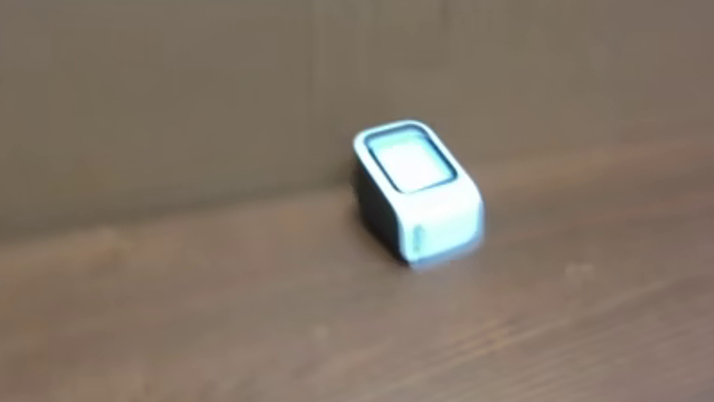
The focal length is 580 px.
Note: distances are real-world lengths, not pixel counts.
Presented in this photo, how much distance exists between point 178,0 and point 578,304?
1.499ft

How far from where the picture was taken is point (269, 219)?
2.096ft

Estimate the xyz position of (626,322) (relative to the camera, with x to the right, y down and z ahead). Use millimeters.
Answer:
(224, 103, 515)

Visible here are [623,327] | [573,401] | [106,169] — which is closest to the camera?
[573,401]

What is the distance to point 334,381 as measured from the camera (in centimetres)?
44.9

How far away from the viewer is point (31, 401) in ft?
1.372

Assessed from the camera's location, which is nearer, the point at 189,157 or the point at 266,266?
the point at 266,266

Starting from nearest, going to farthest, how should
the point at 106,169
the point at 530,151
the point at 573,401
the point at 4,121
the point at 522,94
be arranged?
the point at 573,401 → the point at 4,121 → the point at 106,169 → the point at 522,94 → the point at 530,151

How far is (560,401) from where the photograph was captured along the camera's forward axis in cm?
44.2

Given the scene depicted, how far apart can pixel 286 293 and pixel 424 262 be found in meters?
0.139

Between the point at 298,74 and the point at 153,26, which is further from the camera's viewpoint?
the point at 298,74

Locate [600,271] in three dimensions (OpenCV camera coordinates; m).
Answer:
(0.223, 0.067, 0.570)

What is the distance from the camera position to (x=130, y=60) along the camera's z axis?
1.827ft

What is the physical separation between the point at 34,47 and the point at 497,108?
0.506m

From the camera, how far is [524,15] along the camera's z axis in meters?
0.666

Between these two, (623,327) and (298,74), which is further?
(298,74)

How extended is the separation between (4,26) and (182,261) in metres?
0.274

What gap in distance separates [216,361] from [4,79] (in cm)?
34.2

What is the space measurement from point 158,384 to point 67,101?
30.4 cm

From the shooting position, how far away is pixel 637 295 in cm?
54.4

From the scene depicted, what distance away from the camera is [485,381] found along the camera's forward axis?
455mm

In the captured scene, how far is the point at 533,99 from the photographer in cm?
72.7

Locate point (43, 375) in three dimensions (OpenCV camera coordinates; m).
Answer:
(-0.257, 0.143, 0.440)
